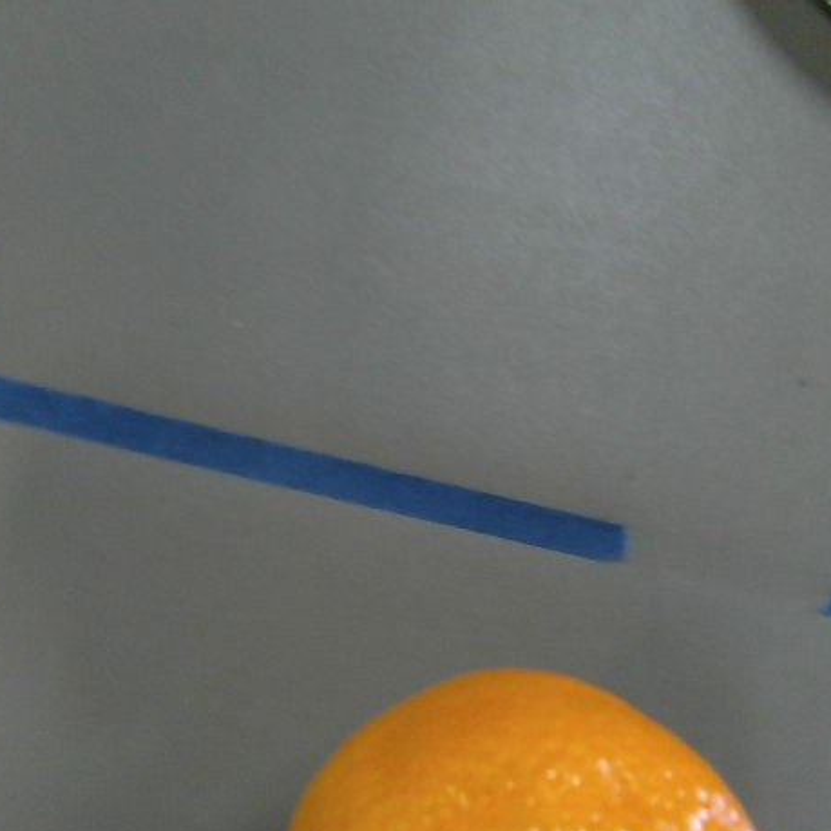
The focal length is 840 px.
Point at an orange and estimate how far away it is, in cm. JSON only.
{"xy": [502, 768], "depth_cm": 14.0}
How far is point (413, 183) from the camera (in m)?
0.212
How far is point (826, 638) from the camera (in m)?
0.209
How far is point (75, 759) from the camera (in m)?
0.186
